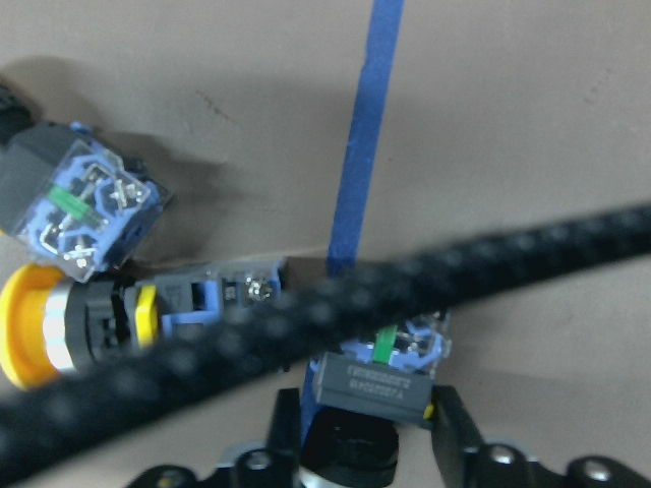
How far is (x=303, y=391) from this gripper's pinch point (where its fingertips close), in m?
0.02

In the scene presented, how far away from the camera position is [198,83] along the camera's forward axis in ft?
0.52

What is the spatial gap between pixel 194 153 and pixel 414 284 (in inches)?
3.43

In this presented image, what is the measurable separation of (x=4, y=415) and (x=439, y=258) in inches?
5.23

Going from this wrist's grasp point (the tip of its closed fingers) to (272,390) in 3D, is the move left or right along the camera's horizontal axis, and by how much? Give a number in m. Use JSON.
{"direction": "left", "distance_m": 0.032}

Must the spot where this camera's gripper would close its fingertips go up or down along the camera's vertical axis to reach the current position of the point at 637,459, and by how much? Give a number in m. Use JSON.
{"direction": "down", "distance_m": 0.021}

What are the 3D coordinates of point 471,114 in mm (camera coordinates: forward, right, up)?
(162, 49, 45)

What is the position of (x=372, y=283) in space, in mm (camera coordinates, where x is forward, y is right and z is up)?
(153, 14, -12)

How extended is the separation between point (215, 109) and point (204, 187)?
0.088ft

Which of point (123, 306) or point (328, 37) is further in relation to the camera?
point (328, 37)

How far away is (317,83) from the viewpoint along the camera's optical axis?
0.16 metres

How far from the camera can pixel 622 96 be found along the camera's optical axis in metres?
0.16

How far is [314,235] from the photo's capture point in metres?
0.16

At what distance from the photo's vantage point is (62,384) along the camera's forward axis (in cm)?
12.2

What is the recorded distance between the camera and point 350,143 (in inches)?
6.37

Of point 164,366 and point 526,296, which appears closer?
point 164,366

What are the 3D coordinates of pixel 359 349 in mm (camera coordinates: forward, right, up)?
(132, 9, -29)

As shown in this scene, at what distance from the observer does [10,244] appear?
0.17 metres

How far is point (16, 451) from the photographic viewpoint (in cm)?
10.7

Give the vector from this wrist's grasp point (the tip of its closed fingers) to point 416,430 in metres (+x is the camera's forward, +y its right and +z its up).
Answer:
(0.009, 0.019, -0.009)

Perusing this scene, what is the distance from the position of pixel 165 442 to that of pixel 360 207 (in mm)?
108

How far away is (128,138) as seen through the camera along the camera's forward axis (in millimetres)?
161

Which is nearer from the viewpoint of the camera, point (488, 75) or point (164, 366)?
point (164, 366)

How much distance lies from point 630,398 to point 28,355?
0.653 ft

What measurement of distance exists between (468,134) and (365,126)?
0.04 m
